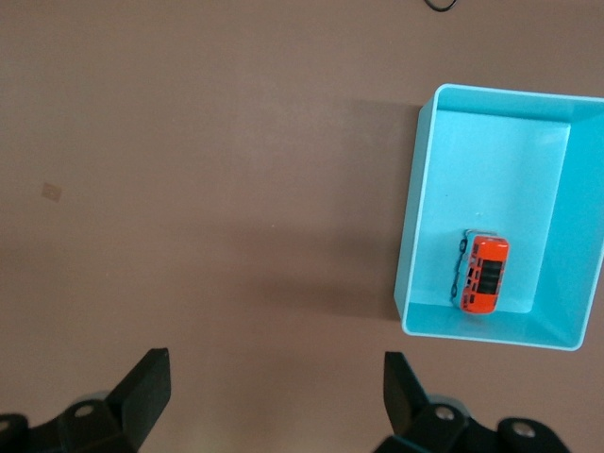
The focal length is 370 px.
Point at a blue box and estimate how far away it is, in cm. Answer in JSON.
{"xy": [508, 162], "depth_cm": 54.1}
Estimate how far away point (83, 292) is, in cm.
59.7
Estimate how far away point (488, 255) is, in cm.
50.8
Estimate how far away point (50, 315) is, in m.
0.606
